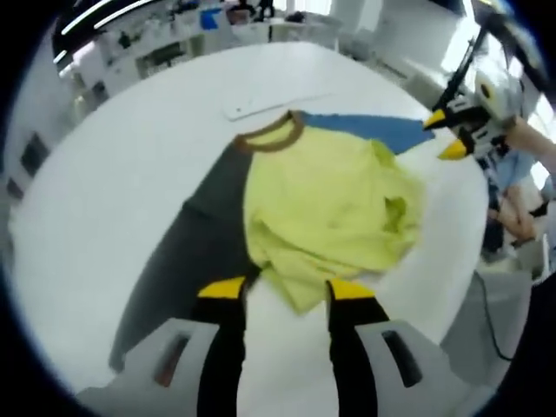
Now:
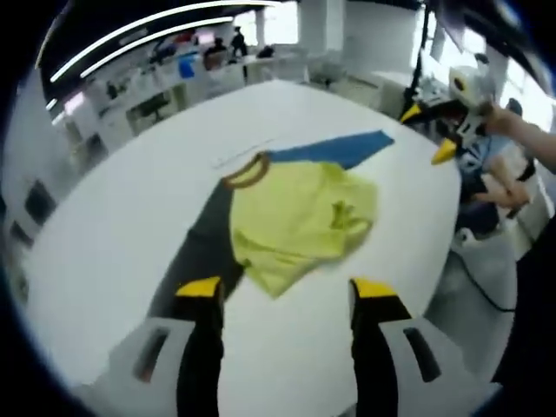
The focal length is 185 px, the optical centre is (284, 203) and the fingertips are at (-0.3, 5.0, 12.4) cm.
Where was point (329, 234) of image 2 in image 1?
[380, 239]
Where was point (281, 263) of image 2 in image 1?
[312, 269]
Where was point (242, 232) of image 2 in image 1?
[262, 217]
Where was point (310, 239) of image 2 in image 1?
[354, 241]
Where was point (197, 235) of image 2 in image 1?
[198, 212]
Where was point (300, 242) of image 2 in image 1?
[340, 244]
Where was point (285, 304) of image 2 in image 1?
[314, 323]
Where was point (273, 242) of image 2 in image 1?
[303, 238]
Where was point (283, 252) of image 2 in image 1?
[316, 254]
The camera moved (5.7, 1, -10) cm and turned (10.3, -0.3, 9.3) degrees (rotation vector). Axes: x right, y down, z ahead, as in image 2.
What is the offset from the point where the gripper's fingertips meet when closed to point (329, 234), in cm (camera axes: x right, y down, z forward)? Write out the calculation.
In image 1: (380, 239)
Lens distortion: too large to triangulate
Depth by eye ~ 30.1 cm
Right of the camera ~ 7.5 cm
Down from the camera ~ 5.3 cm
From the fingertips = (right, down, depth) - fingertips = (7.5, 5.3, 30.1) - (-0.3, 5.0, 12.4) = (7.8, 0.3, 17.7) cm
Between the fingers? no
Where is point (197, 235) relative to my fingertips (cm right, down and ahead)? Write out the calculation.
In image 1: (198, 212)
Lens distortion: too large to triangulate
Depth by eye ~ 33.0 cm
Right of the camera ~ -17.1 cm
Down from the camera ~ 6.4 cm
From the fingertips = (right, down, depth) - fingertips = (-17.1, 6.4, 33.0) - (-0.3, 5.0, 12.4) = (-16.8, 1.4, 20.6) cm
Between the fingers? no
